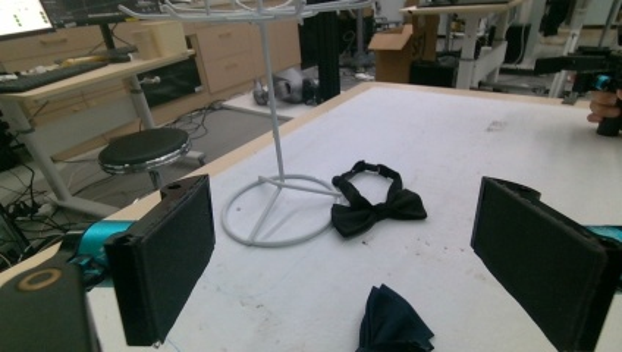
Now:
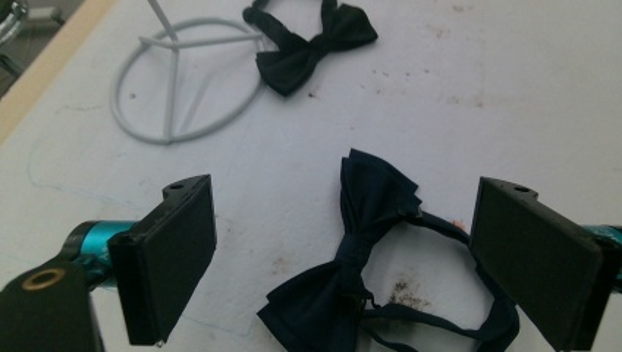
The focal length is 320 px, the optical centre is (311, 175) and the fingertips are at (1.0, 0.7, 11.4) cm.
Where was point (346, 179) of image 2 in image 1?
[371, 304]
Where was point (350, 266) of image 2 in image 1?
out of view
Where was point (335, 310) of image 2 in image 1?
out of view
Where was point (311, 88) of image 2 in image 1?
[366, 238]
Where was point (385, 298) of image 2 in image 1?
out of view
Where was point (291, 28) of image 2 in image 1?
[362, 194]
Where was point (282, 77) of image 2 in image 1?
[346, 223]
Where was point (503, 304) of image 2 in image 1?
out of view
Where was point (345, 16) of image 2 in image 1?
[405, 196]
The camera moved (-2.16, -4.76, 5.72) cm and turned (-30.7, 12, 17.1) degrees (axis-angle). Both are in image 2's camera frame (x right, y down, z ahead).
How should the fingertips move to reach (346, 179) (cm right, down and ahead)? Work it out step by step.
Match in image 1: (371, 304)
Lens distortion: small
Corrected for the turn = (371, 304) rotated by (30.7, -12, -17.1) degrees = (309, 115)
Shift in y = 115 - 179 = -64 px
Pixels from centre = 115 - 175 = -60 px
Depth = (focal length * move down - pixels from centre * move ahead) / shift = (320 * (-4.76) - (-60) * 5.72) / (-64) = (-1523.2 - (-343.2)) / (-64) = -1180 / (-64) = 18.4 cm
Right of the camera = (x - centre x) * depth / focal length = (346 - 311) * 18.4 / 320 = 2.0 cm
Down from the camera = (y - centre y) * depth / focal length = (179 - 175) * 18.4 / 320 = 0.2 cm
Offset = (right, down, depth) - fingertips = (2.0, 0.2, 18.4) - (1.0, 0.7, 11.4) = (1.0, -0.5, 7.0) cm
Is that point where the fingertips would close? no
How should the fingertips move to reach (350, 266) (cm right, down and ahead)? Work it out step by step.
Match in image 1: out of view, so can't triangulate
Estimated depth ≈ 16.8 cm
Right of the camera = (x - centre x) * depth / focal length = (350 - 311) * 16.8 / 320 = 2.0 cm
Down from the camera = (y - centre y) * depth / focal length = (266 - 175) * 16.8 / 320 = 4.8 cm
Offset = (right, down, depth) - fingertips = (2.0, 4.8, 16.8) - (1.0, 0.7, 11.4) = (1.0, 4.1, 5.4) cm
Is that point where the fingertips would close? no
